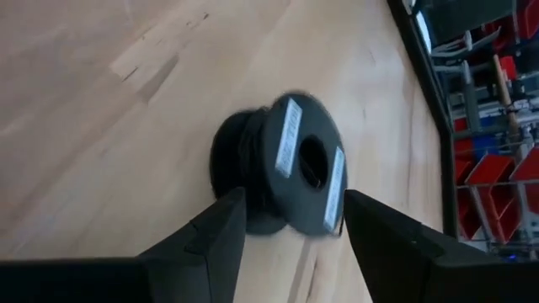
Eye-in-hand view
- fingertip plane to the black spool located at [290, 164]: 0.006 m
